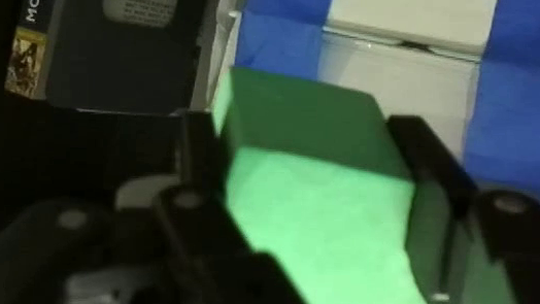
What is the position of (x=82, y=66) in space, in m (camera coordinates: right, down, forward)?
(-0.148, -0.068, 0.584)

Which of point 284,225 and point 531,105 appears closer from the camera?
point 284,225

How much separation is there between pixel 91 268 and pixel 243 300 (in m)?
0.028

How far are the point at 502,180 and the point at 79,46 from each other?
1.153 feet

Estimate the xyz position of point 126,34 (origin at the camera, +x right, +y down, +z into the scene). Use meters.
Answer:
(-0.117, -0.095, 0.600)

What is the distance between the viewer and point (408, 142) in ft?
0.532

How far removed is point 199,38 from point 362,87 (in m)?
0.308

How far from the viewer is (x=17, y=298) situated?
0.320ft

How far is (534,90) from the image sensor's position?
33.0 centimetres

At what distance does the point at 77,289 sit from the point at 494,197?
2.81 inches

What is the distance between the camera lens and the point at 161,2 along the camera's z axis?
612 mm

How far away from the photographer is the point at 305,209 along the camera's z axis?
162 millimetres

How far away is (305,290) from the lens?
17.0 centimetres

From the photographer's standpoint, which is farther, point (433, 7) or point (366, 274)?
point (433, 7)

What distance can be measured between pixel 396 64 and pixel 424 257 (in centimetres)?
22.1

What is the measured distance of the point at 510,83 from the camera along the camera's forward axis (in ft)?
1.095

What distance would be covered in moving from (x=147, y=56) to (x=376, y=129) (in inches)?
18.38

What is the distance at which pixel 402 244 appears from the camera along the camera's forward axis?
160 millimetres

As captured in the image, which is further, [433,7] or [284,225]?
[433,7]

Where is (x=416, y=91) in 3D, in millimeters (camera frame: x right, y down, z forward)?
(67, -29, 361)

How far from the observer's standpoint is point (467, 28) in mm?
341
